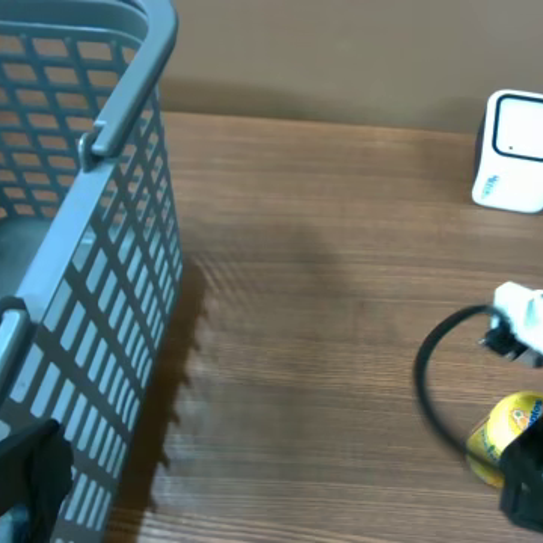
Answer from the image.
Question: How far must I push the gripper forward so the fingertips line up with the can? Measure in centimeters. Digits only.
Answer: 21

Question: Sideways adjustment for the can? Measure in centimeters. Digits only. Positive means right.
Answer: 15

